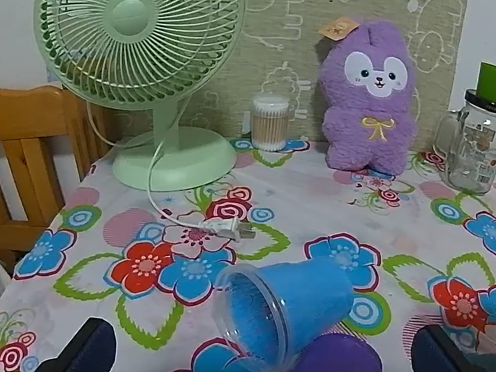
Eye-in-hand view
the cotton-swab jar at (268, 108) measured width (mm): 56
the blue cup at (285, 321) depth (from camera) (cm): 20.5
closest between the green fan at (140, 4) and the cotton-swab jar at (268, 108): green fan
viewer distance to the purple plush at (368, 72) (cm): 43.8
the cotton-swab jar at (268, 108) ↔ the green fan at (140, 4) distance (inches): 10.4
